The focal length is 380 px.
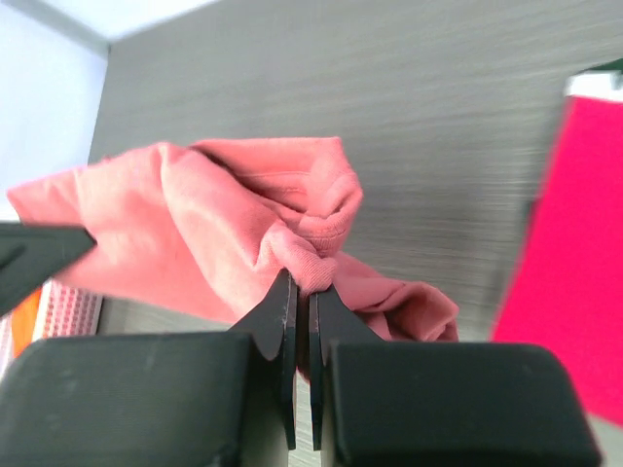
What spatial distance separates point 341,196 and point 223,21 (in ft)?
1.819

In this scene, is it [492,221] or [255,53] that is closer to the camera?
[492,221]

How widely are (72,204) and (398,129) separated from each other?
0.976 ft

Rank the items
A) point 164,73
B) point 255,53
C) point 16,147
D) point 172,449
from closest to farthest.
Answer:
point 172,449 < point 255,53 < point 164,73 < point 16,147

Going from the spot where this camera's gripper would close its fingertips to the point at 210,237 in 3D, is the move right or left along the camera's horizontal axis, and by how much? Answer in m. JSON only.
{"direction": "left", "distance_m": 0.043}

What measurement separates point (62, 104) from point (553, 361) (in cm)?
93.5

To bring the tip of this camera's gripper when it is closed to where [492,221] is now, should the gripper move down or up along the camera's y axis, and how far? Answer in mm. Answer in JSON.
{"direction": "up", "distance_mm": 28}

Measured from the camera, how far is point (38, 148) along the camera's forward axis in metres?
0.730

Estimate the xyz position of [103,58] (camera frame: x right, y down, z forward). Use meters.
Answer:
(-0.447, -0.372, 0.805)

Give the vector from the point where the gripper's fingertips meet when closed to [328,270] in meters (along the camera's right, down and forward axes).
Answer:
(0.008, -0.006, -0.024)

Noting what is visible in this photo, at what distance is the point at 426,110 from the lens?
0.377 m

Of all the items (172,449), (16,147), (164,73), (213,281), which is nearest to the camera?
(172,449)

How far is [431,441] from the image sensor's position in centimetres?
2.9

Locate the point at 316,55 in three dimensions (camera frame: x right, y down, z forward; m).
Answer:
(0.005, -0.217, 0.465)

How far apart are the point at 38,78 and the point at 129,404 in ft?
2.996

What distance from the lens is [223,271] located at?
6.73 inches

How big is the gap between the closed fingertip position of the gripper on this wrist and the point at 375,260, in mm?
242

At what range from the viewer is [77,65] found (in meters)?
0.775

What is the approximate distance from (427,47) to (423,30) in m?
0.020

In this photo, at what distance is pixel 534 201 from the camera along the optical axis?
0.314m

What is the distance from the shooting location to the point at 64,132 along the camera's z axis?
2.513 feet

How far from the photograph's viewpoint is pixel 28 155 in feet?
2.359

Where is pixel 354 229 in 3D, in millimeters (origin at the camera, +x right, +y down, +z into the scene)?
(44, -4, 401)

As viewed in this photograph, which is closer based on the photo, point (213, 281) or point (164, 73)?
point (213, 281)

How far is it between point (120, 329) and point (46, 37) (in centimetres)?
58.5

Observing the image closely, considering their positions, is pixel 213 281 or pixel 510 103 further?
pixel 510 103

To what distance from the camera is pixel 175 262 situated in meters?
0.210
